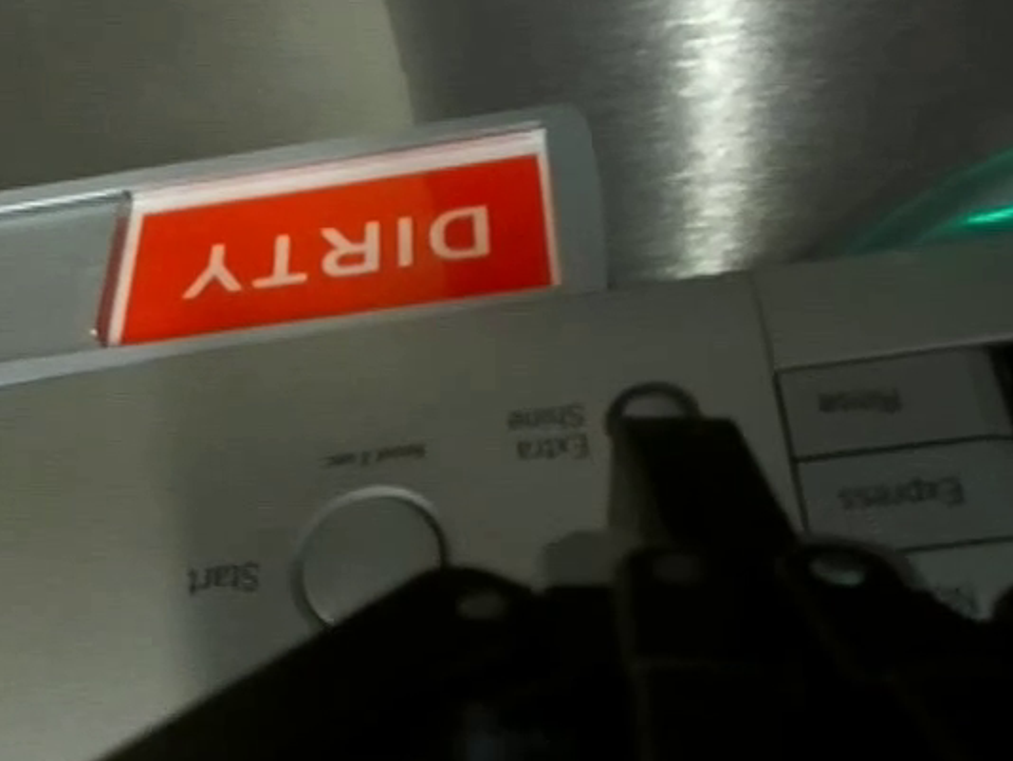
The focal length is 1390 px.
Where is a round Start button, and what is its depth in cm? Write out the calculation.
Pixel: (370, 555)
Edge pixels: (290, 586), (433, 507)
Size in pixels = √((433 − 290)² + (586 − 507)²) = 163 px
Actual size ≈ 2.3 cm
Distance from the camera = focal length × actual size ÷ size in pixels = 1390 × 2.3 ÷ 163 = 19.6 cm
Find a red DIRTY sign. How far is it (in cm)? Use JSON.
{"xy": [336, 243], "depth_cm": 24.5}
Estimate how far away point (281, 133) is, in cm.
28.0
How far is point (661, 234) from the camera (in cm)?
24.3
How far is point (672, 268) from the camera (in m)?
0.24
